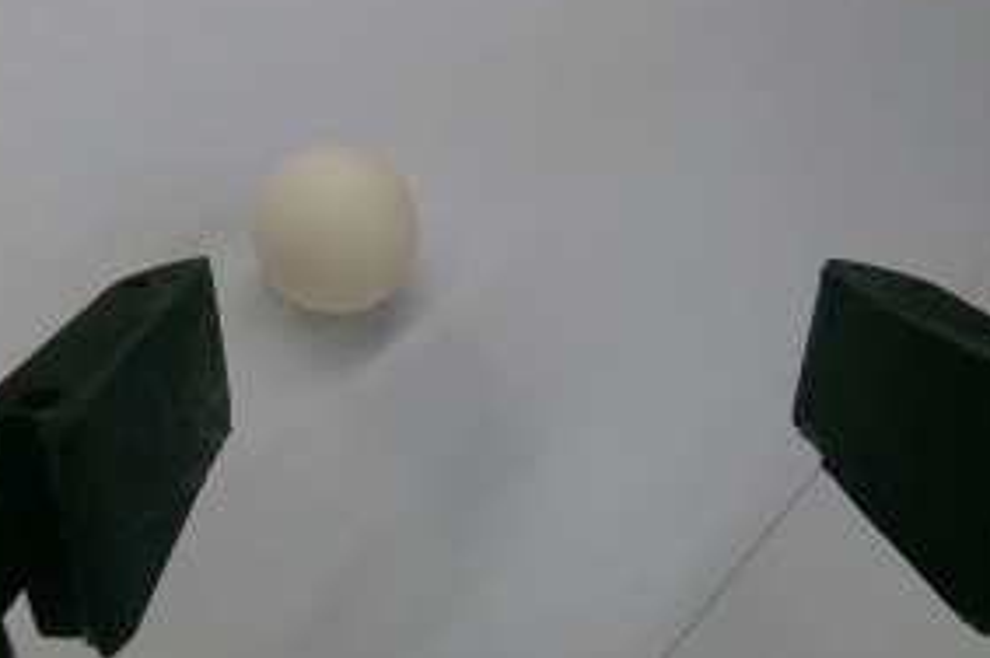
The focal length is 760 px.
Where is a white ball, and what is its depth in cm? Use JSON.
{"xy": [334, 211], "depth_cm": 16.8}
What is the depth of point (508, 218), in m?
0.218
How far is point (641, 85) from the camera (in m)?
0.254
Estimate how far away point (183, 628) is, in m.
0.155
